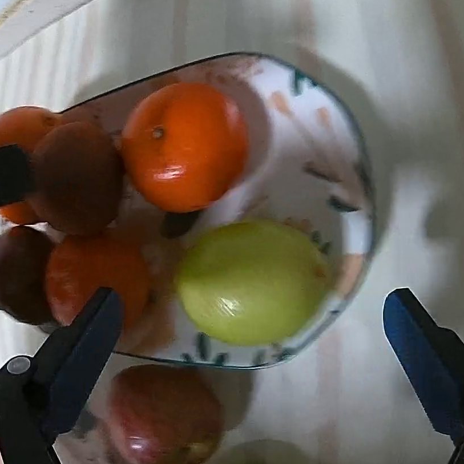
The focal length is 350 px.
Pushing it away from the image centre, which direction does the fruit plate at pixel column 306, row 174 go: right or left?
right
From the camera, which is not to the left of the other, the reddish apple at pixel column 164, row 419 or the green apple at pixel column 253, row 279?
the green apple
Someone facing the camera is told to glance toward the fruit plate at pixel column 306, row 174. With 12 o'clock straight ahead, should they glance nearer 9 o'clock or 3 o'clock?
9 o'clock
